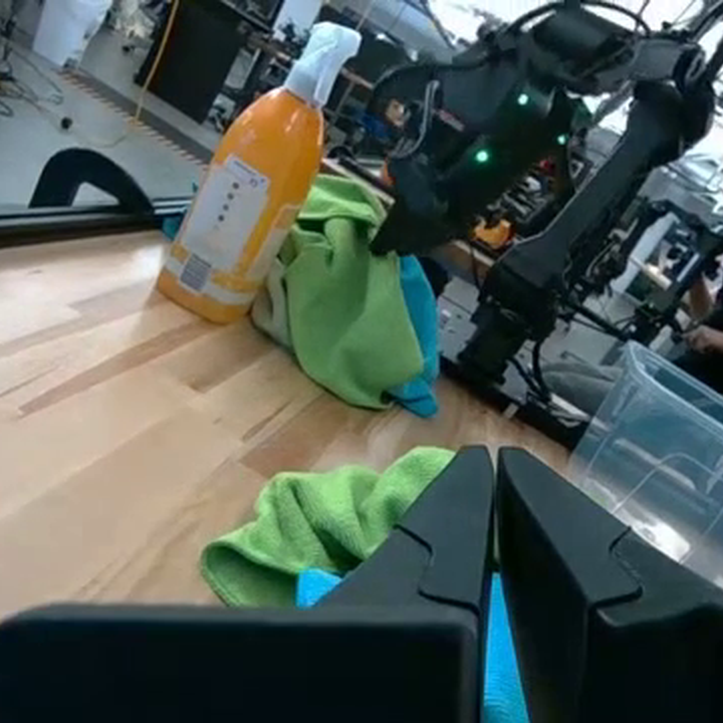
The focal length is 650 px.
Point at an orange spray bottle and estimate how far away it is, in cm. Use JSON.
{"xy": [264, 167], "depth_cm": 50.9}
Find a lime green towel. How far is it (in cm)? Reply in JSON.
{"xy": [358, 352], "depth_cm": 56.9}
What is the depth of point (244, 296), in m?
0.56
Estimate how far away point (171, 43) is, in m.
5.33
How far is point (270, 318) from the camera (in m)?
0.58
